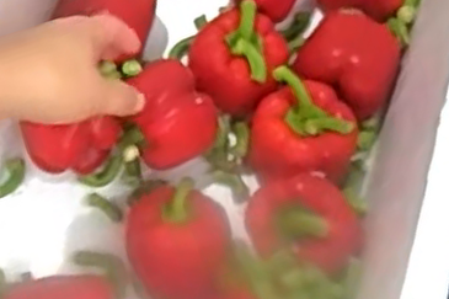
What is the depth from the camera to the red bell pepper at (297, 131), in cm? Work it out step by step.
Edges: (285, 67), (285, 177)
True span parallel to the image plane ~ 9.1 cm
Span in the image = 177 - 67 = 110 px
Focal length ~ 840 px
Depth = focal length * true span / span in the image = 840 * 9.1 / 110 = 69.5 cm
